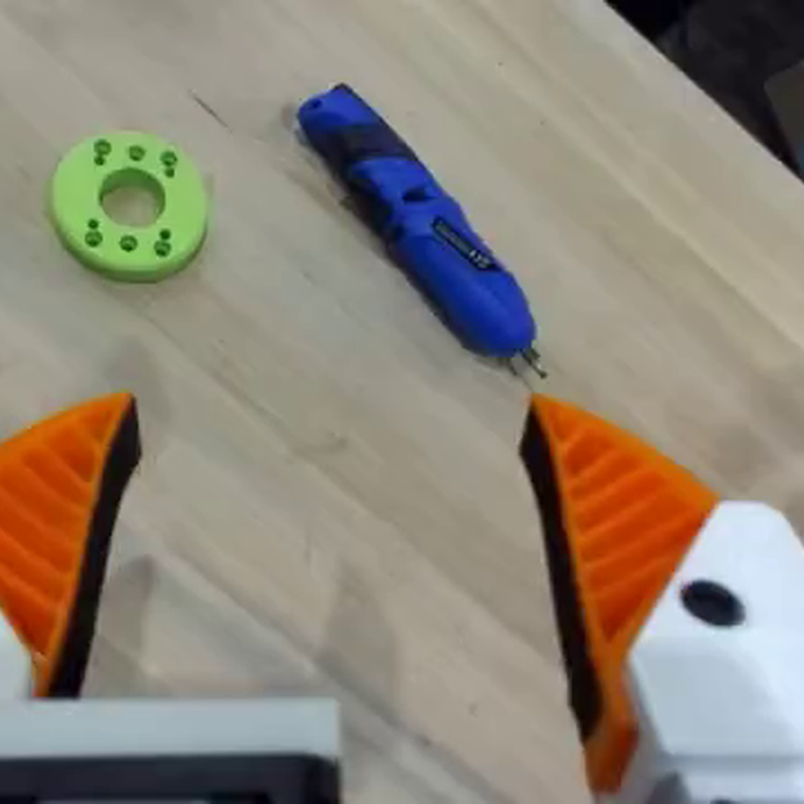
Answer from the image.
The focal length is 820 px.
> The lime-green round disc at (123, 157) less wide than 6.2 centimeters?
No.
> Determine the distance from the lime-green round disc at (123, 157) to the screwdriver at (412, 213). No need to be exact.
Looks like 17 centimeters.
> What's the distance to the screwdriver at (412, 213) from the camera position? No need to be exact.
I'd say 49 centimeters.
